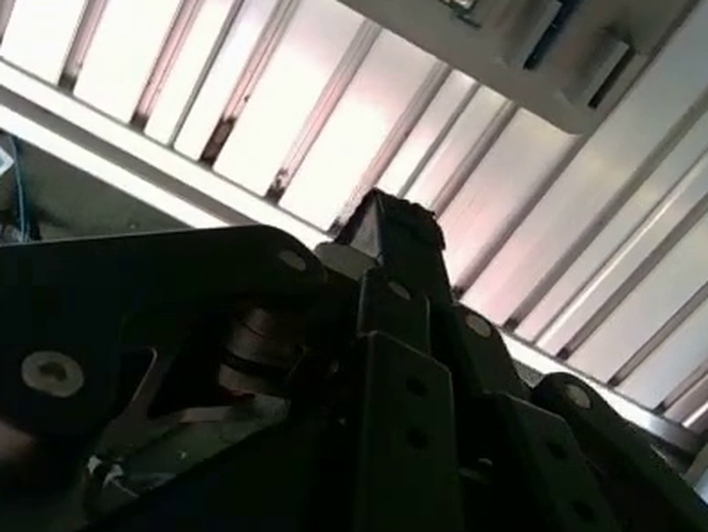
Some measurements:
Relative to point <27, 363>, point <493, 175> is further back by 30.9 centimeters.
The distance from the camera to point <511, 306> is 42.0 centimeters.
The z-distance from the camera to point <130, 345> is 8.9 centimeters.
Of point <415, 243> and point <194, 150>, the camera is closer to point <415, 243>.
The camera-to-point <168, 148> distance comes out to 38.0 centimeters.
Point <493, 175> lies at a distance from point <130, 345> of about 31.4 centimeters.
